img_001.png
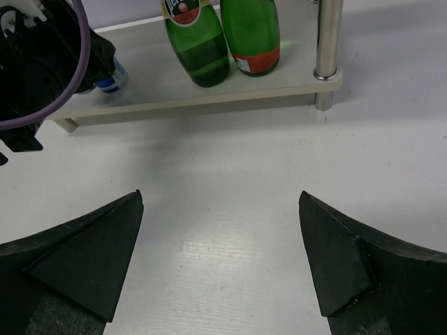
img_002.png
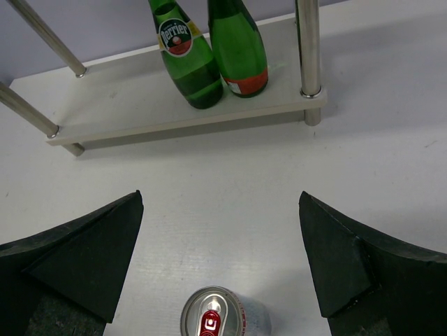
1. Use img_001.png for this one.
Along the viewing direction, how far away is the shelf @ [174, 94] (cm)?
40 centimetres
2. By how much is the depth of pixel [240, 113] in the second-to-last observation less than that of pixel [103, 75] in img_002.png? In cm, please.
11 centimetres
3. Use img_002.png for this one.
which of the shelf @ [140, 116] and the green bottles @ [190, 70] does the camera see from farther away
the shelf
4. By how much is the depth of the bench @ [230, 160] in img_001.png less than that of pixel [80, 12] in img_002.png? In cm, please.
22 centimetres
